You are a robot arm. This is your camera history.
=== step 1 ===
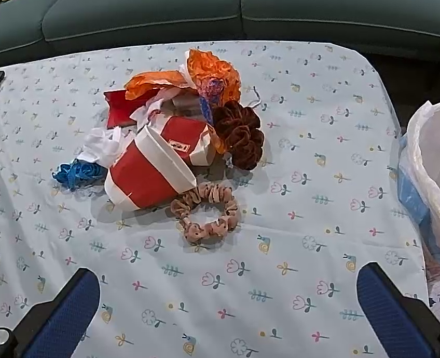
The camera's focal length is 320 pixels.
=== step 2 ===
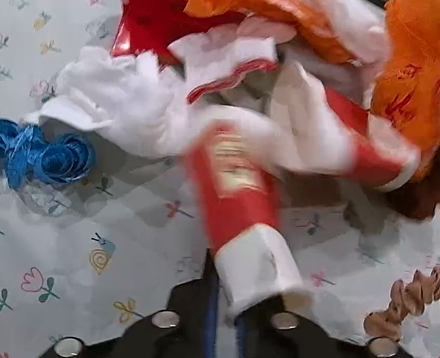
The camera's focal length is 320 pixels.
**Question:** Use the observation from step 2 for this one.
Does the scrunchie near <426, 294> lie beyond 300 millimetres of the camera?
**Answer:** nope

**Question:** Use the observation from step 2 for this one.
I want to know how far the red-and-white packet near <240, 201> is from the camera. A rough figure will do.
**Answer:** I'd say 105 millimetres.

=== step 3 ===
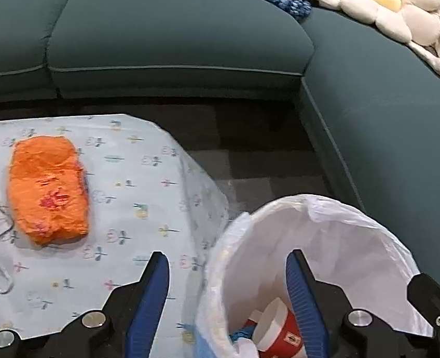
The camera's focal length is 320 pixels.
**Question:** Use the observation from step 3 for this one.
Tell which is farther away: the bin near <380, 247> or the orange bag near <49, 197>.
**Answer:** The bin is the farther one.

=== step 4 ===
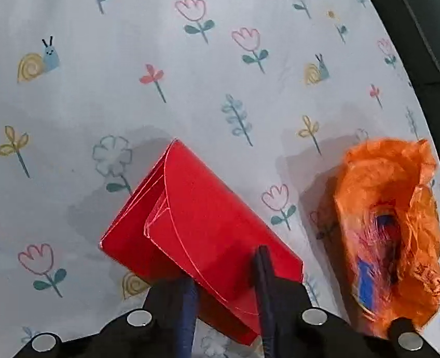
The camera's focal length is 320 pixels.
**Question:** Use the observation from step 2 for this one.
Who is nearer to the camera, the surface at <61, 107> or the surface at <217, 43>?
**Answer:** That's the surface at <61, 107>.

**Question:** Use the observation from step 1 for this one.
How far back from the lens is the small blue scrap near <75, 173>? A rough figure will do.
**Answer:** Maybe 394 millimetres.

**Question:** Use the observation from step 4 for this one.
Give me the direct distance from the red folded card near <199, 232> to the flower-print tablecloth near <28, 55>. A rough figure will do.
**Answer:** 98 millimetres or so.

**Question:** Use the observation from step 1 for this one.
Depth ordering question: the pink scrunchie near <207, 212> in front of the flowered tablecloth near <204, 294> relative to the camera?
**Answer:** nope

